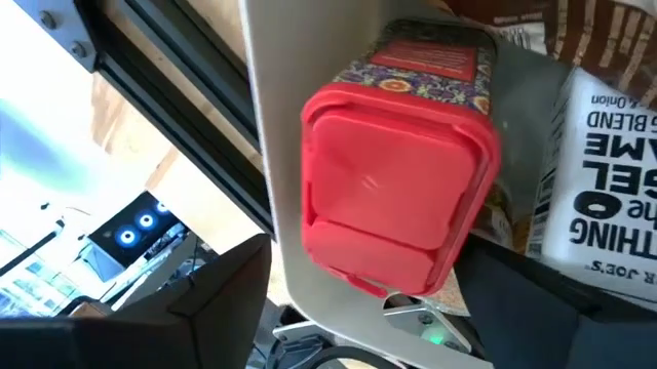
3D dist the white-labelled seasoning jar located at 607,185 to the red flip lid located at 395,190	5.2 cm.
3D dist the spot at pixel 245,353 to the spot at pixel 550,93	14.0 cm.
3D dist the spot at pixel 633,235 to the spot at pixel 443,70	6.1 cm.
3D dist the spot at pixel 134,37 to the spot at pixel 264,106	16.2 cm.
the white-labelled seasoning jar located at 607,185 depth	8.1 cm.
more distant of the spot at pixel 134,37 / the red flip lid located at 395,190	The spot at pixel 134,37.
